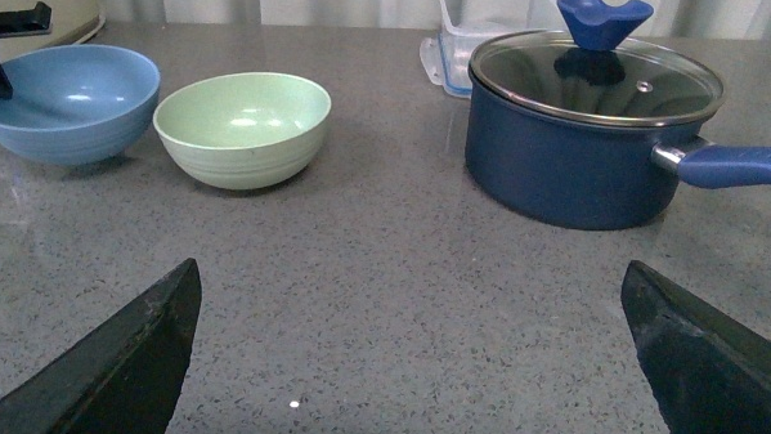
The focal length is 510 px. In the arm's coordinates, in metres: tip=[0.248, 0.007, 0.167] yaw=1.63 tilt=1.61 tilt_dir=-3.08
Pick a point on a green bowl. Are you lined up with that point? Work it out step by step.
Green bowl: at (243, 132)
Spot straight below the gripper: below the picture
Offset right in the picture: about -0.114 m
Offset up in the picture: about 0.329 m
Picture right, in the arm's axes = (cos(yaw), sin(yaw)) = (cos(1.63), sin(1.63)) = (-0.059, 0.998)
Picture up, in the arm's axes = (-sin(yaw), cos(yaw)) = (-0.998, -0.059)
Move = offset right * picture right + offset up * picture up = -0.114 * (-0.059, 0.998) + 0.329 * (-0.998, -0.059) = (-0.322, -0.133) m
Goal = tip + move = (0.248, 0.007) + (-0.322, -0.133) = (-0.074, -0.126) m
Distance to move = sqrt((-0.322)^2 + (-0.133)^2) = 0.348 m
Lined up (within 0.02 m)? 0.348 >= 0.02, so no
